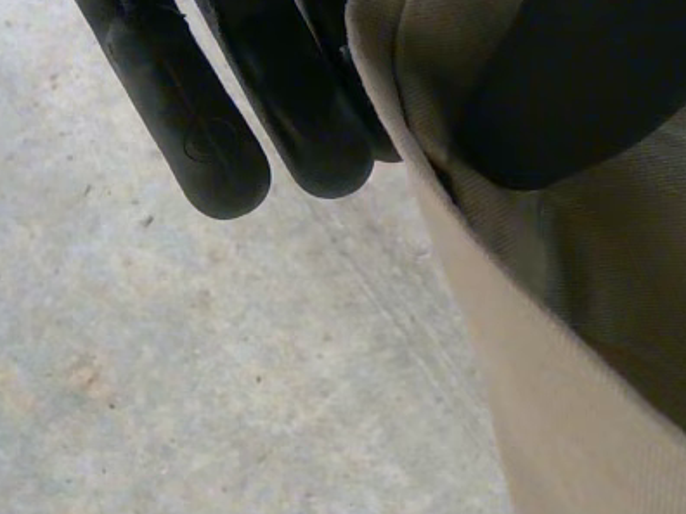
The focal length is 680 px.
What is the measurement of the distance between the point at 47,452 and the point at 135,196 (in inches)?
8.83

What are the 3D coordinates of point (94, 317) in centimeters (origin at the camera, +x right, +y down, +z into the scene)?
(-21.1, 5.1, 60.9)

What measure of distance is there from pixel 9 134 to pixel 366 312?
1.160ft

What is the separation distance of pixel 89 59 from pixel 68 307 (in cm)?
22.5

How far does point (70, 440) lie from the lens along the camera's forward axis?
1.961 ft

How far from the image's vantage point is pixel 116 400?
0.603 meters

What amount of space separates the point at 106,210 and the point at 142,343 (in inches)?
4.80

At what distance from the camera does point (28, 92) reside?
24.61 inches

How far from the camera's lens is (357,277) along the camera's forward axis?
628 mm

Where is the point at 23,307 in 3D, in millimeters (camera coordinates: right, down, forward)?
(-269, 41, 606)

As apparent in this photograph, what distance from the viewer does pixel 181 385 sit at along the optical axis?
608 millimetres

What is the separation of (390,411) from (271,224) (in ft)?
0.654

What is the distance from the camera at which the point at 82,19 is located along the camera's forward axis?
63.7cm

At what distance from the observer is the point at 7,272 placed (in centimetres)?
60.8

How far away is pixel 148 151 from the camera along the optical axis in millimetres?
627

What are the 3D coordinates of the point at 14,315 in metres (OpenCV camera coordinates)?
(-0.276, 0.048, 0.605)

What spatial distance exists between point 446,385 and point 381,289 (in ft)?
0.342

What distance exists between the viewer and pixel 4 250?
610mm
